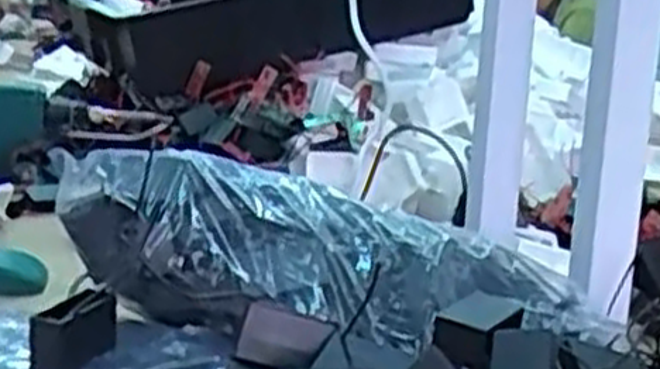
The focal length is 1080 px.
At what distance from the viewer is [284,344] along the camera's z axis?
538 millimetres

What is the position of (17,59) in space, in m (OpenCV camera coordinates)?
(-0.715, -0.286, 2.528)

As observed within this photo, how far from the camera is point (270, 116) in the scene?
48.65 inches

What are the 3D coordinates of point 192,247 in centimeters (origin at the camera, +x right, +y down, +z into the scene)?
(-7.3, 3.4, 58.1)

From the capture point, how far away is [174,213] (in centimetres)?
58.8

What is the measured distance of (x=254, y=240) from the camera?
1.919ft

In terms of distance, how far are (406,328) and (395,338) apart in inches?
0.60

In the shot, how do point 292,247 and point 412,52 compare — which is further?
point 412,52

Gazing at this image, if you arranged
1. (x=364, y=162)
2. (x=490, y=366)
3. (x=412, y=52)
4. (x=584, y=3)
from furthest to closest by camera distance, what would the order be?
1. (x=584, y=3)
2. (x=412, y=52)
3. (x=364, y=162)
4. (x=490, y=366)

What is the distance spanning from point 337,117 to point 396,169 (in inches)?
4.26

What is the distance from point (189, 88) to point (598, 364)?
80.9 cm

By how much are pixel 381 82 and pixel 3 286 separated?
0.585 m

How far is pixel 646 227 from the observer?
1003 millimetres

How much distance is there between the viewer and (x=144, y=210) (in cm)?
58.7

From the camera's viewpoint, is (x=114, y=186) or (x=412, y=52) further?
(x=412, y=52)

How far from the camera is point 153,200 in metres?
0.590

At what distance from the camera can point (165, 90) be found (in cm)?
127.7

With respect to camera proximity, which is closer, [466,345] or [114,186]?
[466,345]

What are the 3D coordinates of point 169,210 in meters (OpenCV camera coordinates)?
(-0.086, 0.014, 0.590)

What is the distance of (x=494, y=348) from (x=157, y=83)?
0.831 m

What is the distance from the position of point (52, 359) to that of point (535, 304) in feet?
0.864

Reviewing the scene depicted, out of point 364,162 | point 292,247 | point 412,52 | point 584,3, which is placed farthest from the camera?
point 584,3

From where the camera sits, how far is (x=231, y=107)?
1241 millimetres
